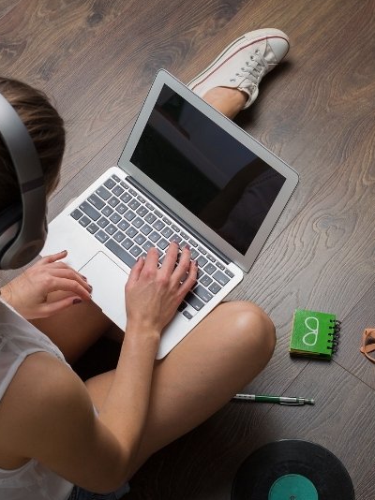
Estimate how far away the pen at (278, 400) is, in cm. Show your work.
Opposite edges: (233, 397), (314, 403)
Actual span parallel to the image plane: about 16.1 cm
Span in the image = sqrt((314 - 233)^2 + (403 - 397)^2) = 81 px
Focal length: about 740 px
Distance = focal length * actual span / span in the image = 740 * 16.1 / 81 = 147.1 cm
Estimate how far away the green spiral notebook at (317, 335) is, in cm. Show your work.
Opposite edges: (290, 335), (339, 335)
Actual span parallel to the image plane: about 9.8 cm
Span in the image = 339 - 290 = 49 px
Distance = focal length * actual span / span in the image = 740 * 9.8 / 49 = 148.0 cm
